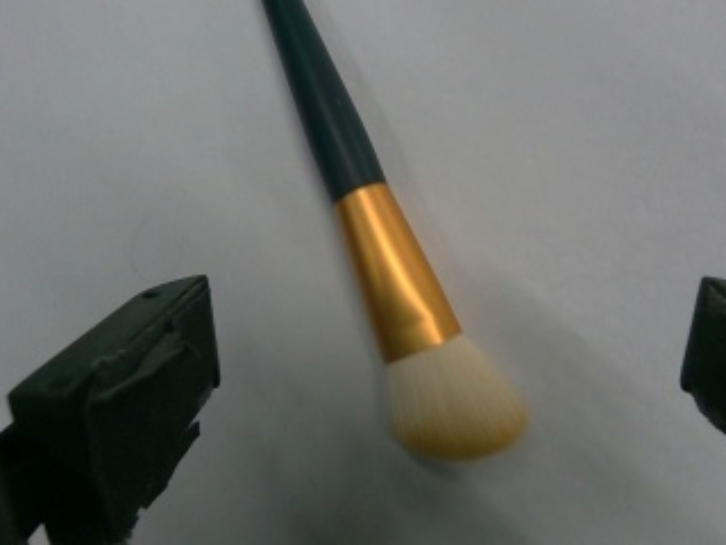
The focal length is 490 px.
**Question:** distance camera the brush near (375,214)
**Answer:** about 13.3 cm

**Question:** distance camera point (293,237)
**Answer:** about 15.2 cm

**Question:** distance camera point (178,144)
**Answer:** about 15.9 cm

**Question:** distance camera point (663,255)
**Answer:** about 13.6 cm

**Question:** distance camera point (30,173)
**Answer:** about 16.5 cm

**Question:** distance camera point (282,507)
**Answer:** about 14.7 cm

